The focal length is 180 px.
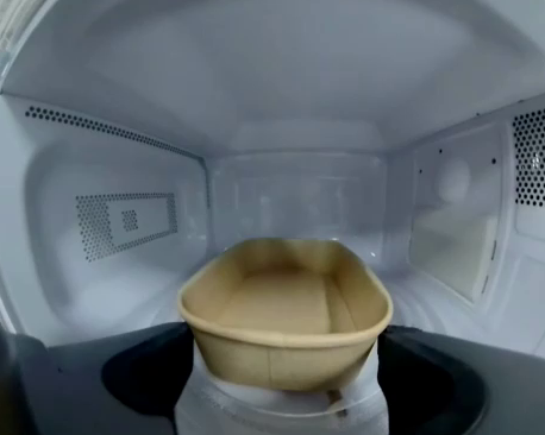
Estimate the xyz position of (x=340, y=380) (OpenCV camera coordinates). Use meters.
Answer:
(0.032, 0.076, 0.061)

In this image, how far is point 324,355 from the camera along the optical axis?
2.31 inches

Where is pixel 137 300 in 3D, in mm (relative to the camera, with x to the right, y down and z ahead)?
(-147, 84, 156)

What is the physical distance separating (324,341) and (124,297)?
19.1 centimetres

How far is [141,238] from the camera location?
179mm

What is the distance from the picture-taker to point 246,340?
0.062 metres

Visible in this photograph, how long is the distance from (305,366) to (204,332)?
0.153ft

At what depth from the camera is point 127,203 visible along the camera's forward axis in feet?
0.530

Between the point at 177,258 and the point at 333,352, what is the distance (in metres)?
0.243

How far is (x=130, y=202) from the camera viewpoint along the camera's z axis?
0.540ft

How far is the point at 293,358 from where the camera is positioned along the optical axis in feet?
0.197

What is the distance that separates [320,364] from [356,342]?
0.018 metres

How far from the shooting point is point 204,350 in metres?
0.070

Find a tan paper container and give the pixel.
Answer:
(284,301)

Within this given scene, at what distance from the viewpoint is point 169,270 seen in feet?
0.714
